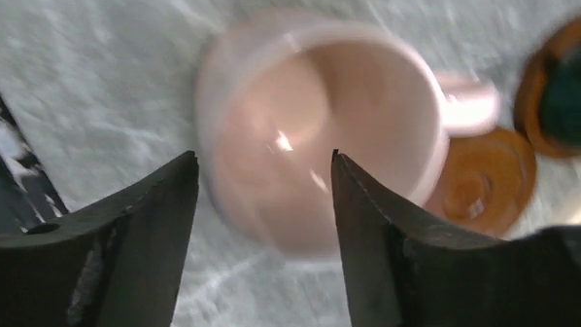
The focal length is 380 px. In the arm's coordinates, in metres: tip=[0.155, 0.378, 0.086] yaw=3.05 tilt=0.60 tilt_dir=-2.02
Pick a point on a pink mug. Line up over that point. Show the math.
Pink mug: at (309, 116)
Going straight down, the gripper lands at: (244, 119)
Gap right in the image ≈ 0.036 m
Gap up in the image ≈ -0.002 m
Image right, in the arm's axes = (cos(yaw), sin(yaw)) = (cos(3.05), sin(3.05)) = (-0.996, 0.091)
Image up, in the arm's axes = (-sin(yaw), cos(yaw)) = (-0.091, -0.996)
Move = gap right · image right + gap up · image up = 0.036 · (-0.996, 0.091) + (-0.002) · (-0.091, -0.996) = (-0.036, 0.005) m
New position = tip + move = (0.155, 0.378) + (-0.036, 0.005) = (0.119, 0.383) m
Length of the move = √((-0.036)² + 0.005²) = 0.036 m
Lined up to begin with (within 0.02 m)? 0.036 ≥ 0.02, so no
